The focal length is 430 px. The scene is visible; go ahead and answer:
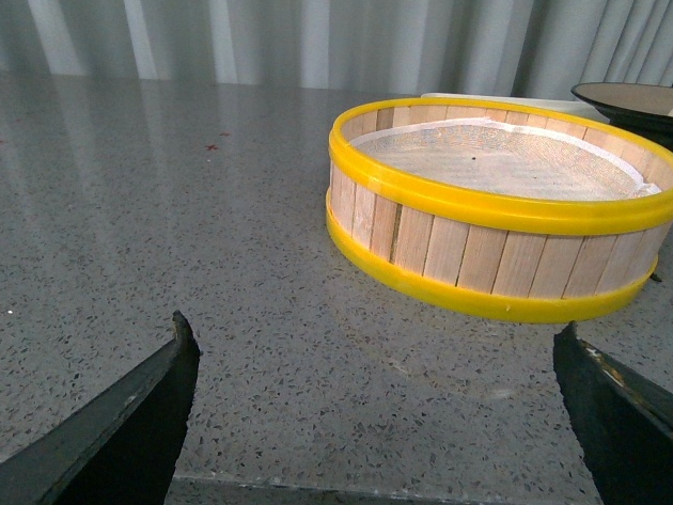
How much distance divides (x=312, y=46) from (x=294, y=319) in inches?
24.81

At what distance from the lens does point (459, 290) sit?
0.22 metres

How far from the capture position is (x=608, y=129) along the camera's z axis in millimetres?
327

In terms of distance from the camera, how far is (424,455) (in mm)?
155

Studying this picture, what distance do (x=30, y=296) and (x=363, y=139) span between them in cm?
24.9

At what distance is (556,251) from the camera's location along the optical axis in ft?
0.66

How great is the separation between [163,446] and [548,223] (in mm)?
179

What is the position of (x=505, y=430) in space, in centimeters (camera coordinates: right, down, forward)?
(6.6, 7.0, 16.5)

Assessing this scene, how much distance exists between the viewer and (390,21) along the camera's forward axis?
27.88 inches

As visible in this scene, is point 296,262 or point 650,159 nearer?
point 296,262

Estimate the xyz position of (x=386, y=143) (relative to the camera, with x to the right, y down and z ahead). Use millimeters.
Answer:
(42, -92, 363)

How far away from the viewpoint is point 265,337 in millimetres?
204

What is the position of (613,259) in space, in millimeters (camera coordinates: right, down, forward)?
(138, 4, 212)

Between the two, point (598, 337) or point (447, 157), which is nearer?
point (598, 337)

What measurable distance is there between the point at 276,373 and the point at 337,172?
0.13 metres

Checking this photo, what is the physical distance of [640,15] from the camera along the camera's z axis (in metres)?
0.65

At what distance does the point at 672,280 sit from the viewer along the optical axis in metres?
0.27

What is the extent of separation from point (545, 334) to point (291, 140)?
13.81 inches

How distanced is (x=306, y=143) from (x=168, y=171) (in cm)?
15.7

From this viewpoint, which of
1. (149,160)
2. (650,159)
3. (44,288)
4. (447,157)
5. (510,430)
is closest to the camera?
(510,430)

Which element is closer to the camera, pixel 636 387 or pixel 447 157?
pixel 636 387

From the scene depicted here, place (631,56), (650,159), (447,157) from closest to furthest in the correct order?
(650,159) < (447,157) < (631,56)

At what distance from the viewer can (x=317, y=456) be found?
153 millimetres
